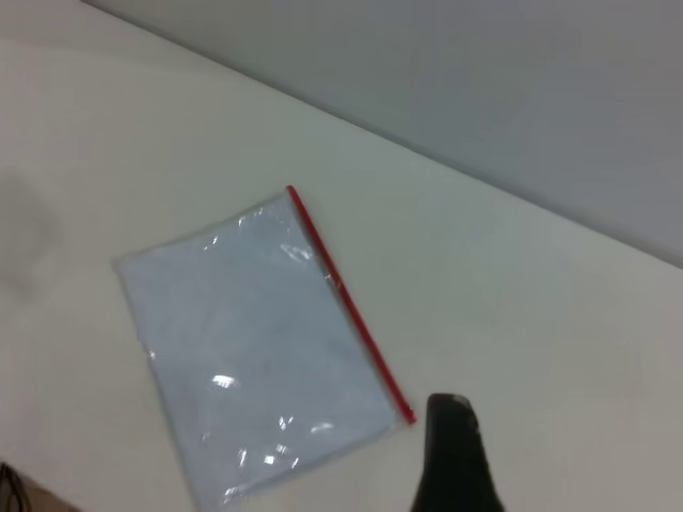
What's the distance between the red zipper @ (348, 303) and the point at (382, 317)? ~42 mm
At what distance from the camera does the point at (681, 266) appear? Maybe 801 mm.
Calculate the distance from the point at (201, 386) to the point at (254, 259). That's roughly 165 mm.
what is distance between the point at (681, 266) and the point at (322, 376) roughly 462 mm
